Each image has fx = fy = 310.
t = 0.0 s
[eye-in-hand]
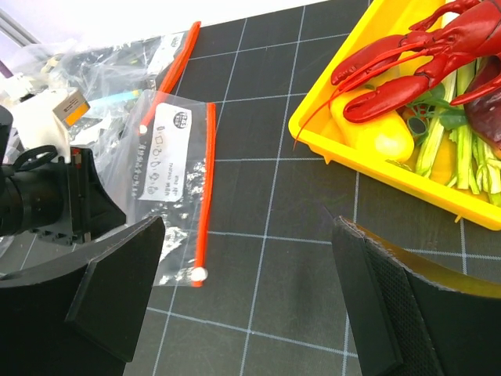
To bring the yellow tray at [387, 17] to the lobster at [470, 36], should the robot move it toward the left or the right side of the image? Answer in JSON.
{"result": "right"}
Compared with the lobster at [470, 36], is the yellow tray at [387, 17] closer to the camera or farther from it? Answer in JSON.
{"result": "farther"}
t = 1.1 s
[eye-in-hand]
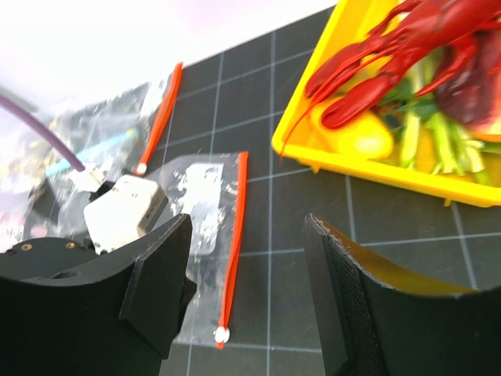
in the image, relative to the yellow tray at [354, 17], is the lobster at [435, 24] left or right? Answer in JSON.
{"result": "right"}
